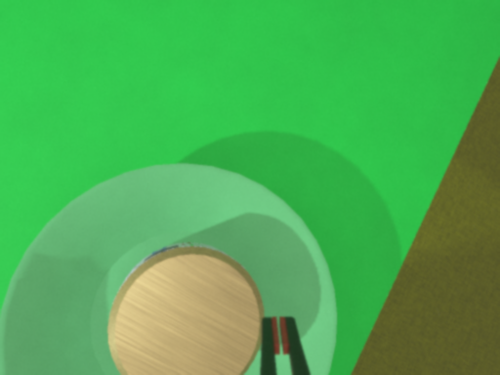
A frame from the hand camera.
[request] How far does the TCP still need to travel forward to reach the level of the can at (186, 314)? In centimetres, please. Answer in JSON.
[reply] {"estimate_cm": 4.5}
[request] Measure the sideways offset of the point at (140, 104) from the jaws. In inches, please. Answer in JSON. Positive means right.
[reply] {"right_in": -3.2}
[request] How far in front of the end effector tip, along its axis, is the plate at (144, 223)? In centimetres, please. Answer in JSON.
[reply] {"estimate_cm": 8.4}
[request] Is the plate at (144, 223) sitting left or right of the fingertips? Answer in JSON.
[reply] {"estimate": "left"}
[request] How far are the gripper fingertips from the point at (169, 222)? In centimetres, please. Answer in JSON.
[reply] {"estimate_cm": 10.8}
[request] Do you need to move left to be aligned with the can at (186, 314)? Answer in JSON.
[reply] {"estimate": true}
